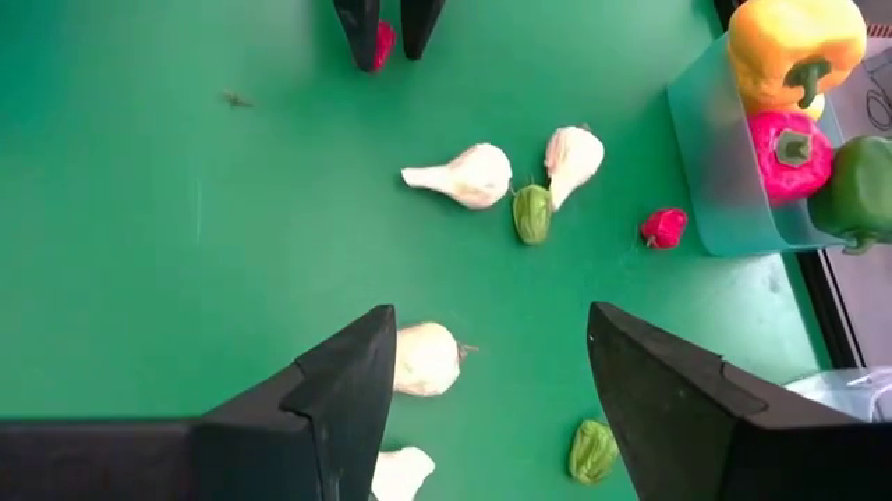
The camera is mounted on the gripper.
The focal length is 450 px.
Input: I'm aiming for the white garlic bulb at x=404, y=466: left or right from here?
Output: left
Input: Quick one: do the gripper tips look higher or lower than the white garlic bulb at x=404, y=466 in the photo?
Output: higher
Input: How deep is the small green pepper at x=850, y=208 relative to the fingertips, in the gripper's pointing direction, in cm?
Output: 22.6 centimetres
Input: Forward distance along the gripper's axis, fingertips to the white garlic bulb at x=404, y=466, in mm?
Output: 89 millimetres
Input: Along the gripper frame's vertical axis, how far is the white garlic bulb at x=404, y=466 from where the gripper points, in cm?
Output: down 13.9 centimetres
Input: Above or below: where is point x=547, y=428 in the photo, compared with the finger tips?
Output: below
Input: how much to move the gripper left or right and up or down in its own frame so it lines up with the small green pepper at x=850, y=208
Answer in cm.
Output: right 29.0 centimetres and down 3.2 centimetres
